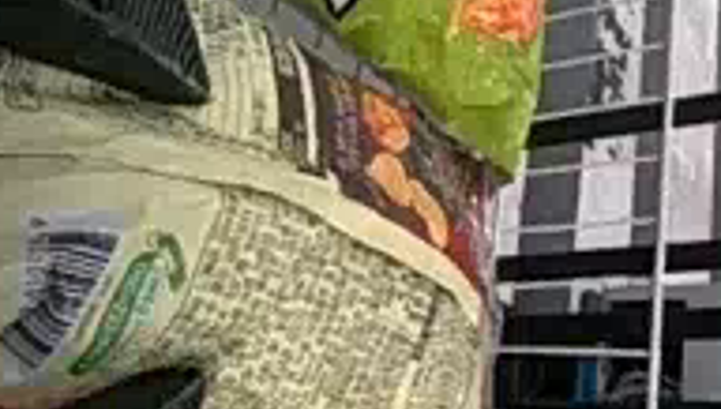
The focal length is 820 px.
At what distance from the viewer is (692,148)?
11.769 feet

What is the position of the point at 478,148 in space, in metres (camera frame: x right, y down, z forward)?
(0.049, -0.023, 0.334)

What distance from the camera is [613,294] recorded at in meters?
2.086

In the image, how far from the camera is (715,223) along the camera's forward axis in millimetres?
3763

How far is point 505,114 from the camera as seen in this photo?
0.326 metres

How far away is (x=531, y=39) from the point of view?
315 millimetres

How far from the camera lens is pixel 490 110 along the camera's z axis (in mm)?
322

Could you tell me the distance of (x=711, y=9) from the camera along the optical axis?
11.830 feet

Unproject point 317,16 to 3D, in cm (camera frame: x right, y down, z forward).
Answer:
(-1.3, -6.3, 28.3)

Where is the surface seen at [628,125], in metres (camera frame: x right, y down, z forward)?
(0.585, -0.173, 1.716)

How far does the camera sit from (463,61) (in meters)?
0.302

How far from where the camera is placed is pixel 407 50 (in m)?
0.294
